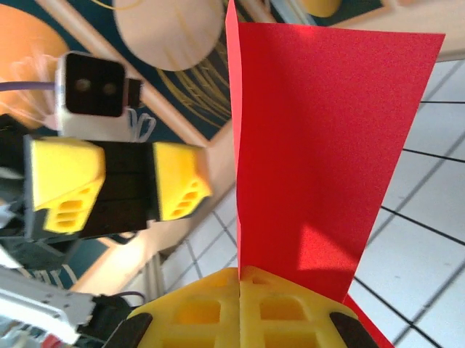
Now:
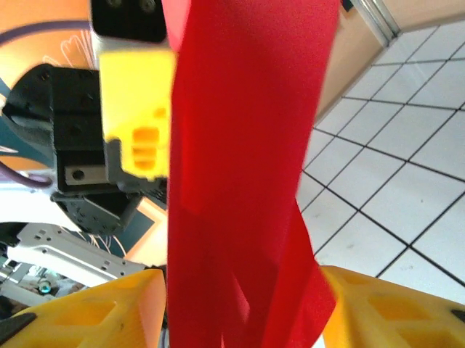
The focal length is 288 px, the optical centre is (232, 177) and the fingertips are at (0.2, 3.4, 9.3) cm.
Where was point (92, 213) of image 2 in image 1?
[33, 250]
